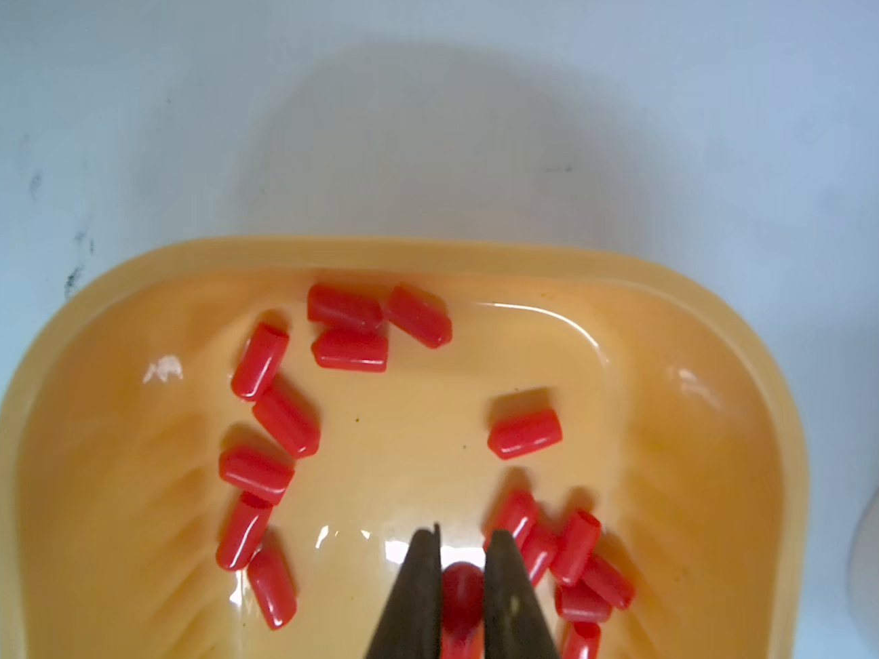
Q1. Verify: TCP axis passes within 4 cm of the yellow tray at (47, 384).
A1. No.

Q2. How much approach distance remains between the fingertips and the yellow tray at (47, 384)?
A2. That'd be 1 cm.

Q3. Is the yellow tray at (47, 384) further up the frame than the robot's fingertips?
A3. Yes.

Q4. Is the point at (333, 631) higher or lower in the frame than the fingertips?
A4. The point at (333, 631) is lower in the frame.

